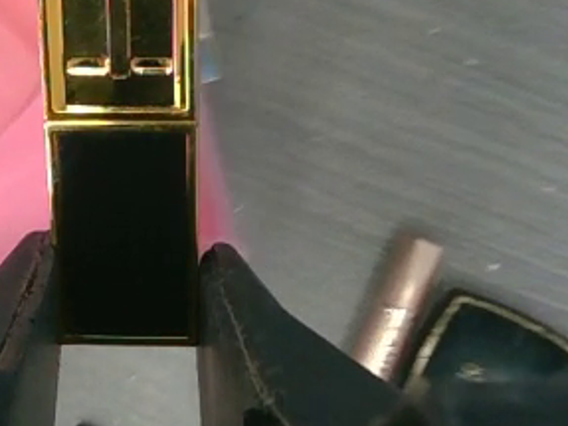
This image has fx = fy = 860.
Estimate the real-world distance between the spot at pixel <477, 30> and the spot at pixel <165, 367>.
It's about 20.7 cm.
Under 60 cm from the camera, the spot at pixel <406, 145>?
Yes
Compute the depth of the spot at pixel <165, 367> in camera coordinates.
The camera is 39.0 cm from the spot at pixel <165, 367>.
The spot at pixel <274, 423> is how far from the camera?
Estimated at 7.1 cm.
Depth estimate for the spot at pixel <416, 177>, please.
About 39.5 cm.
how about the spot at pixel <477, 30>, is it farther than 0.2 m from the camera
Yes
